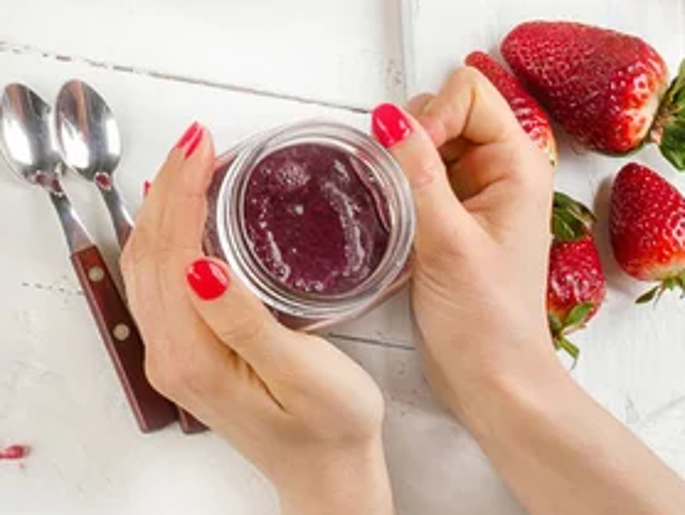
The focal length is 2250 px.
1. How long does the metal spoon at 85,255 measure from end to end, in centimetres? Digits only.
14.0
